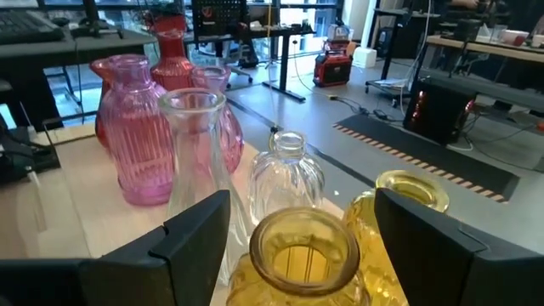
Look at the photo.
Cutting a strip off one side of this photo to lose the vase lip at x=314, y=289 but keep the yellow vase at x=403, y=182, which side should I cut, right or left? left
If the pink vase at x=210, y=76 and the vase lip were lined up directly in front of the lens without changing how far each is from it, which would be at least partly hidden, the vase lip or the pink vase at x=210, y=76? the pink vase
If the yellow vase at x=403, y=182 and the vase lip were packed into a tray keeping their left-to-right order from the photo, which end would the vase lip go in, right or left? left
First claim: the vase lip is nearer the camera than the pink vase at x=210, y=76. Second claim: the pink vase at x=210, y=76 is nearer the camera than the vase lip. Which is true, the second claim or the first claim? the first claim
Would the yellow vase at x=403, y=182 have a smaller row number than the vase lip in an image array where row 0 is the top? yes
